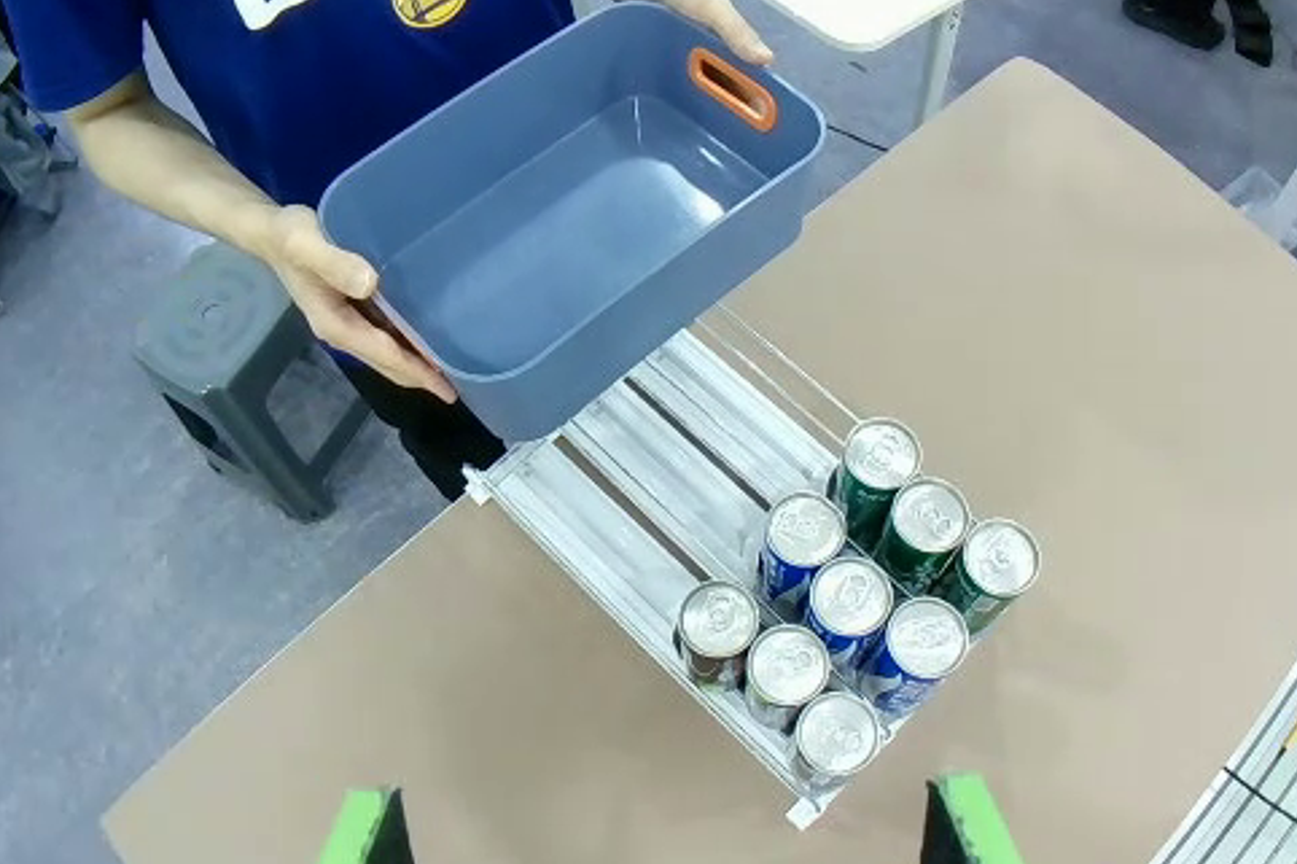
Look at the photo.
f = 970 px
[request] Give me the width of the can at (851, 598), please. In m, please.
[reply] around 0.052 metres
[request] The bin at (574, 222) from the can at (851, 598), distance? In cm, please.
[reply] around 31.1 centimetres
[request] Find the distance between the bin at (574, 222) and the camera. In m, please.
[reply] around 0.642 metres
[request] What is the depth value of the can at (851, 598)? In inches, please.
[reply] around 23.3 inches
